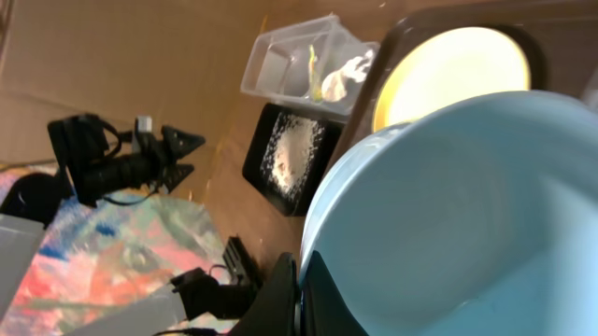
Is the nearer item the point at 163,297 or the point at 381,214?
the point at 381,214

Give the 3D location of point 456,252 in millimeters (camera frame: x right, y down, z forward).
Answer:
(66, 35, 123)

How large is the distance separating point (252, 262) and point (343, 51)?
47.5 cm

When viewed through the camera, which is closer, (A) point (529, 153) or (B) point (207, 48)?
(A) point (529, 153)

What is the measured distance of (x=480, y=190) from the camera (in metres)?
0.114

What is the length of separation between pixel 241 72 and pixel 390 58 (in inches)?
25.53

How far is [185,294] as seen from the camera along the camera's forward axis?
0.511 metres

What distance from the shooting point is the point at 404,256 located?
0.125 m

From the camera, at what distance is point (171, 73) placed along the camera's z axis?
91.1cm

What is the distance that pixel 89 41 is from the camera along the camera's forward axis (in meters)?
0.801

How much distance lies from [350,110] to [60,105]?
0.804 m

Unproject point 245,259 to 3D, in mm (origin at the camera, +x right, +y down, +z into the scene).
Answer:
(-115, 209, 687)

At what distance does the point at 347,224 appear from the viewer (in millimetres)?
117

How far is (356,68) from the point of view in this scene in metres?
0.497

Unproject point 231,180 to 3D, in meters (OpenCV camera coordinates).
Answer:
(-0.191, 0.041, 0.893)

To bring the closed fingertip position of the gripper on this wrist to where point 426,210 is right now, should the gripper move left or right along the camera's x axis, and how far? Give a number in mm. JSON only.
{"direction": "right", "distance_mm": 51}

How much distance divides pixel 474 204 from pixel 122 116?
0.983 m

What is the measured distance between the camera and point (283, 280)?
0.239 feet

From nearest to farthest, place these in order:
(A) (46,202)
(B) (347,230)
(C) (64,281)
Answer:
(B) (347,230) → (A) (46,202) → (C) (64,281)

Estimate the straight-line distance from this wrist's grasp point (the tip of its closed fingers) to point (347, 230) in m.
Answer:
0.032

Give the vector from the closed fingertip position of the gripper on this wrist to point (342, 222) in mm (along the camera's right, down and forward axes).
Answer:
(18, -13, 21)

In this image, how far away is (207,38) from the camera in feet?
3.037

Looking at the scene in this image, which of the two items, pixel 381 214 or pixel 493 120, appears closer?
pixel 493 120

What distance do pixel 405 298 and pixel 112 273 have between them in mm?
1207

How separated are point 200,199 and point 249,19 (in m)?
0.631

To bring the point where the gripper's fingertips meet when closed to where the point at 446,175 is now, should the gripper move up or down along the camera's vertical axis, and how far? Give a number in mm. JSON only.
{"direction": "up", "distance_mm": 31}

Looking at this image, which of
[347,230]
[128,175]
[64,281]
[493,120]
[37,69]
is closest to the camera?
[493,120]
